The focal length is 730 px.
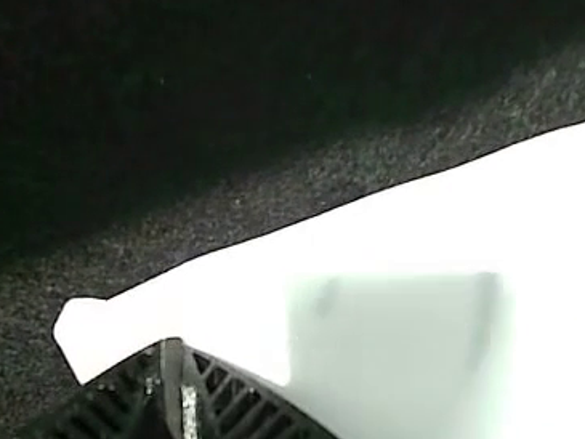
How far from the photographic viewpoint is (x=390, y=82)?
136 millimetres

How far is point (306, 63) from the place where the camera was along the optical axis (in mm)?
135

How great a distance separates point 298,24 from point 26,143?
54 mm

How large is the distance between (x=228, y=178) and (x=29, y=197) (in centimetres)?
3.7

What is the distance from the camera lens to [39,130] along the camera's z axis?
0.435 feet

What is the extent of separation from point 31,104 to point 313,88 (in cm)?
5.2

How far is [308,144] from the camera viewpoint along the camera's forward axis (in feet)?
0.449

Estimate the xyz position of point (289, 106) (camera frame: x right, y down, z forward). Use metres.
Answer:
(-0.001, -0.021, 0.135)

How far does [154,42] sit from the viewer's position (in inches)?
5.13

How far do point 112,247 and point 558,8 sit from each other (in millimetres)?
92

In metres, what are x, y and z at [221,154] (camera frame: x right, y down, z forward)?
(-0.013, -0.012, 0.135)

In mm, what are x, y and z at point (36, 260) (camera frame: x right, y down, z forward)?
(-49, 8, 136)

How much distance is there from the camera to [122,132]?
13.3cm

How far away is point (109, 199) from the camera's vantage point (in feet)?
0.444

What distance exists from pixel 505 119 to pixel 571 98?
12 mm

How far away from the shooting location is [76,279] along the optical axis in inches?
5.39

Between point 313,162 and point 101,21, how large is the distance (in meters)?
0.045

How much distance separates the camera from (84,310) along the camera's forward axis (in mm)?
138
